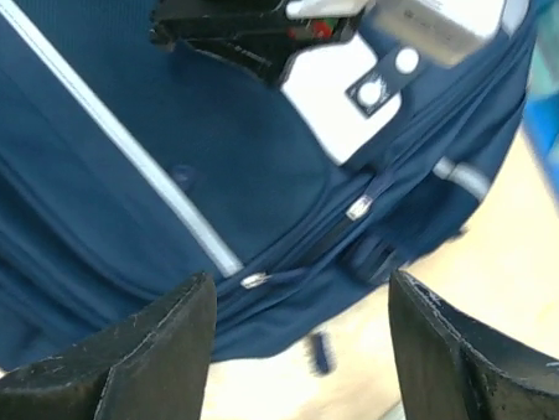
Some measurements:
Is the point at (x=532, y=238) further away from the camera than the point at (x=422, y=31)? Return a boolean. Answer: True
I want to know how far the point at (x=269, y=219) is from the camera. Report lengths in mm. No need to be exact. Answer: About 299 millimeters.
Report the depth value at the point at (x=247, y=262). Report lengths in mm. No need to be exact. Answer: Approximately 290 millimeters.
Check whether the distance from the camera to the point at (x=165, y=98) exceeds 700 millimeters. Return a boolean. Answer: False
